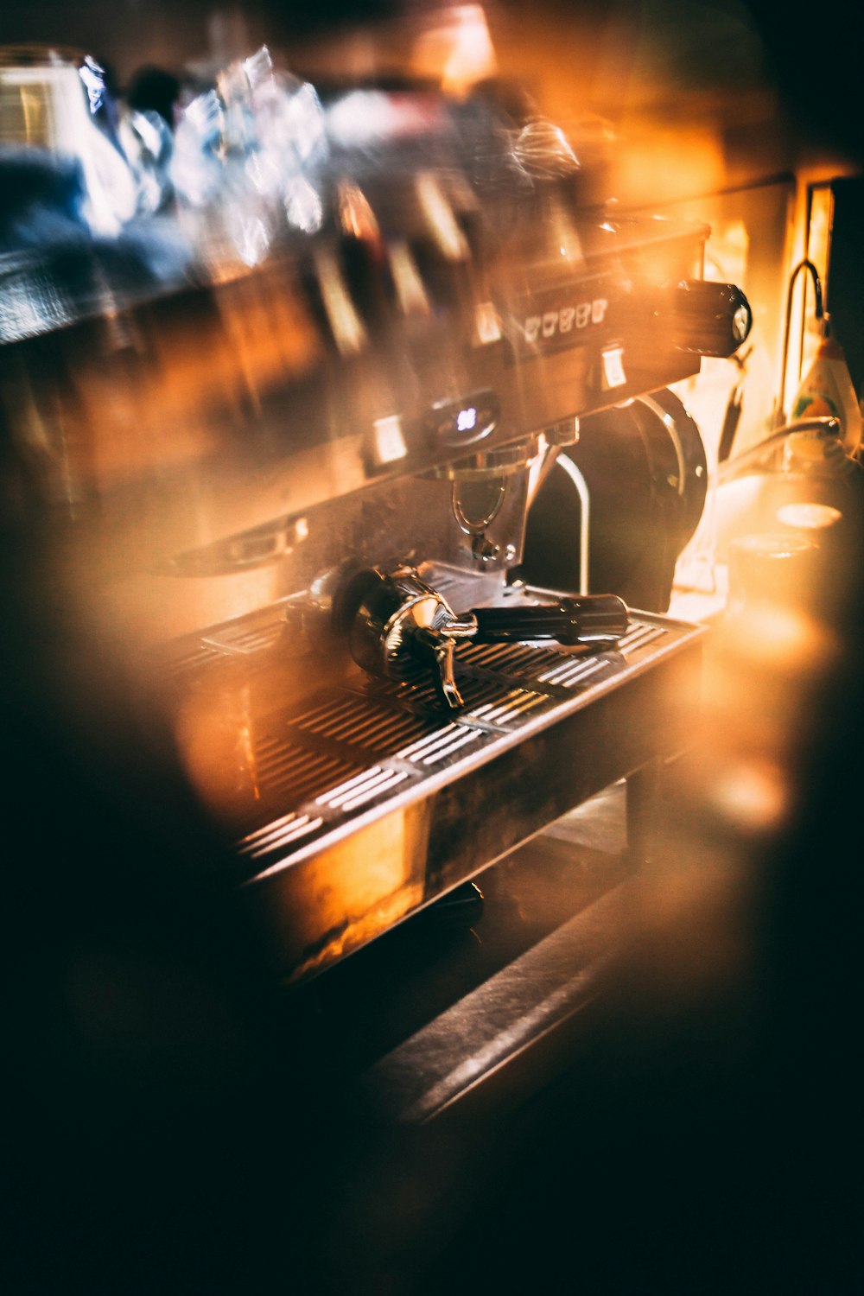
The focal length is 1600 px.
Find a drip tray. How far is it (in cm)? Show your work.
Position in the image: (422, 772)
Endpoints: (232, 835), (695, 679)
Span in pixels = √((695 − 232)² + (835 − 679)²) = 489 px
Physical span ≈ 35.0 cm
Distance from the camera = focal length × physical span ÷ span in pixels = 1600 × 35.0 ÷ 489 = 114.5 cm
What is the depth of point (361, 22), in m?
1.39
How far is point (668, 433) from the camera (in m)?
1.43
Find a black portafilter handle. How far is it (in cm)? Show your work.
Position in the image: (555, 621)
Endpoints: (465, 619), (627, 616)
Span in pixels = √((627 − 465)² + (619 − 616)²) = 162 px
Physical span ≈ 12.9 cm
Distance from the camera = focal length × physical span ÷ span in pixels = 1600 × 12.9 ÷ 162 = 127.4 cm
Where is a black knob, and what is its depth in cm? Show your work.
Position in the image: (708, 318)
Endpoints: (671, 308), (749, 329)
Span in pixels = √((749 − 671)² + (329 − 308)²) = 81 px
Physical span ≈ 5.8 cm
Distance from the camera = focal length × physical span ÷ span in pixels = 1600 × 5.8 ÷ 81 = 114.6 cm
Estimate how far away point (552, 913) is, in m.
1.29
